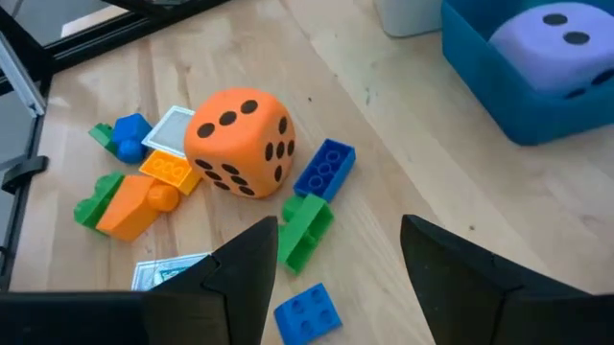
Looking from the gripper camera, is the large orange dotted foam die at pixel [240, 143] or the green brick at pixel [90, 209] the one closer to the fingertips?
=> the large orange dotted foam die
Relative to the purple die at pixel [553, 41], is the green brick at pixel [90, 209] on the left or the right in the image?
=> left
Taking the purple die at pixel [553, 41] as the starting point, is the green brick at pixel [90, 209] up or down in the frame?
=> down
